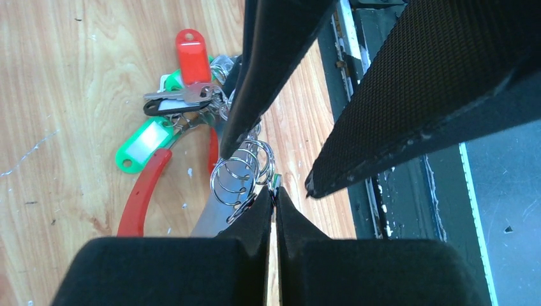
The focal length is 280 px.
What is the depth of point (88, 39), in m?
0.200
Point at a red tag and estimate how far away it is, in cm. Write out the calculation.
Location: (190, 44)
Edge pixels: (179, 59), (207, 54)
Size in pixels = √((207 - 179)² + (59 - 54)²) = 28 px
Physical size ≈ 2.2 cm
Distance from the camera = focal length · physical size / size in pixels = 280 · 2.2 / 28 = 22.0 cm
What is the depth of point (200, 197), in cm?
21.8
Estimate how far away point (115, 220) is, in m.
0.197
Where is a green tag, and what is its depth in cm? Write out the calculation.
Location: (152, 135)
Edge pixels: (120, 169), (168, 121)
Size in pixels = √((168 - 120)² + (169 - 121)²) = 68 px
Physical size ≈ 4.9 cm
Distance from the camera = focal length · physical size / size in pixels = 280 · 4.9 / 68 = 20.2 cm
